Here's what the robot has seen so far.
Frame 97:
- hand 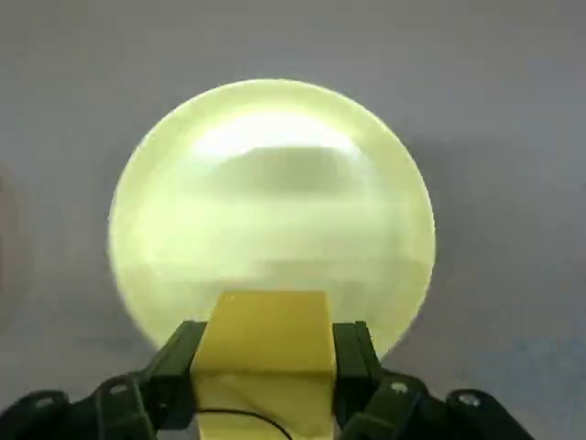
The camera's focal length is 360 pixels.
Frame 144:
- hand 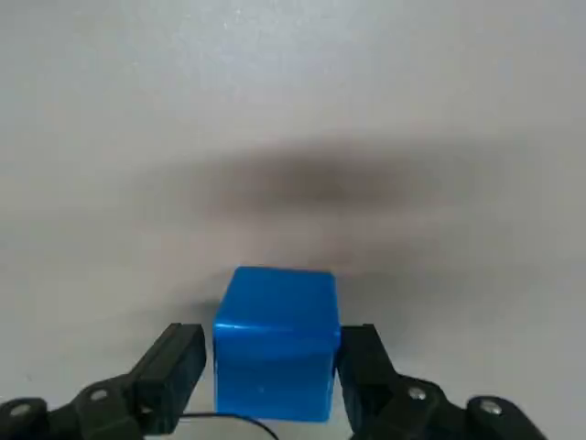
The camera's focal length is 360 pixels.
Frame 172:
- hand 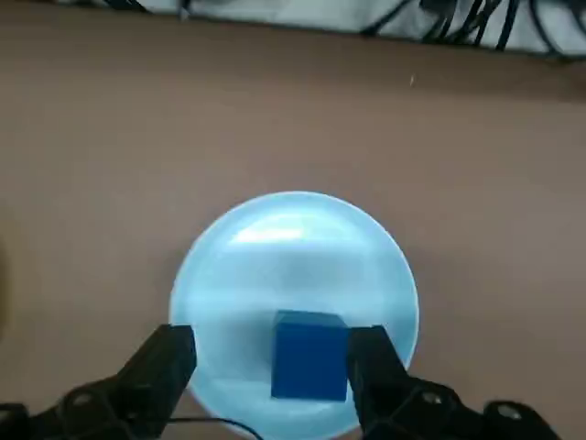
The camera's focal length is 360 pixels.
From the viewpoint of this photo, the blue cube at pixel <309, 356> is 236 millimetres away.
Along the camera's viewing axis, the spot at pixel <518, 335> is 300 millimetres out.
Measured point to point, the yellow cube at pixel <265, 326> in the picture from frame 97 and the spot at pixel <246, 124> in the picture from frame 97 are 122 millimetres apart.
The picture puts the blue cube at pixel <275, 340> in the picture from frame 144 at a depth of 134 millimetres.
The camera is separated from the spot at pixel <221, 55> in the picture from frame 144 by 145 millimetres.
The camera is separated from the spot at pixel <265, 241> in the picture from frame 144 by 173 millimetres.
